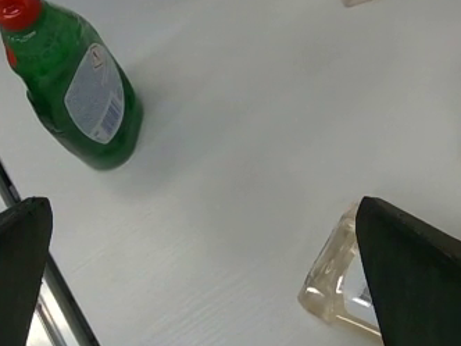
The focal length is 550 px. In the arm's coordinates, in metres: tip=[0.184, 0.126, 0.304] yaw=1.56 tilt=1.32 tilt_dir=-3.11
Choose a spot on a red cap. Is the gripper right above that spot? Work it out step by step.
Red cap: at (15, 6)
Going straight down, the gripper lands at: (270, 332)
Gap right in the image ~ -0.133 m
Gap up in the image ~ 0.172 m
Image right, in the arm's axes = (cos(yaw), sin(yaw)) = (cos(1.56), sin(1.56)) = (0.011, 1.000)
Image up, in the arm's axes = (-sin(yaw), cos(yaw)) = (-1.000, 0.011)
Move = gap right * image right + gap up * image up = -0.133 * (0.011, 1.000) + 0.172 * (-1.000, 0.011) = (-0.173, -0.131) m
Goal = tip + move = (0.184, 0.126) + (-0.173, -0.131) = (0.011, -0.005) m
Distance to move = sqrt((-0.173)**2 + (-0.131)**2) = 0.217 m
Lined up (within 0.02 m)? 0.217 >= 0.02, so no
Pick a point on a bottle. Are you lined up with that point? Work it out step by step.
Bottle: at (81, 93)
Going straight down, the gripper lands at: (270, 332)
Gap right in the image ~ -0.123 m
Gap up in the image ~ 0.159 m
Image right, in the arm's axes = (cos(yaw), sin(yaw)) = (cos(1.56), sin(1.56)) = (0.011, 1.000)
Image up, in the arm's axes = (-sin(yaw), cos(yaw)) = (-1.000, 0.011)
Move = gap right * image right + gap up * image up = -0.123 * (0.011, 1.000) + 0.159 * (-1.000, 0.011) = (-0.160, -0.121) m
Goal = tip + move = (0.184, 0.126) + (-0.160, -0.121) = (0.024, 0.005) m
Distance to move = sqrt((-0.160)**2 + (-0.121)**2) = 0.201 m
Lined up (within 0.02 m)? 0.201 >= 0.02, so no
